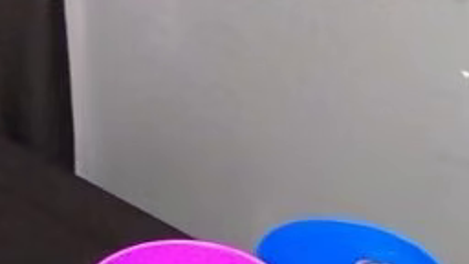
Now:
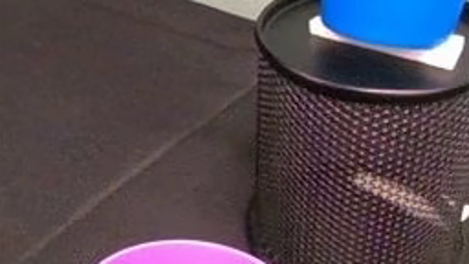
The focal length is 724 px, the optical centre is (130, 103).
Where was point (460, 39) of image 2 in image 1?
out of view
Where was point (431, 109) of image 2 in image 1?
out of view
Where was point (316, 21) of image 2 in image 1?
out of view
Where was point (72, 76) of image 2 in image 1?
out of view
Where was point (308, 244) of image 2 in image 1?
out of view
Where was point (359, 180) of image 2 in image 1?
out of view
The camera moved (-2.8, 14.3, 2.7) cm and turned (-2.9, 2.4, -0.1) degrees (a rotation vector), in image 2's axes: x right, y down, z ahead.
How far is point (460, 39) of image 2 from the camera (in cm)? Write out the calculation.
Match in image 1: out of view, so can't triangulate
Depth by eye ≈ 24.2 cm
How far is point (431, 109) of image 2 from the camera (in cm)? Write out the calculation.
Match in image 1: out of view, so can't triangulate
Depth by eye ≈ 22.3 cm
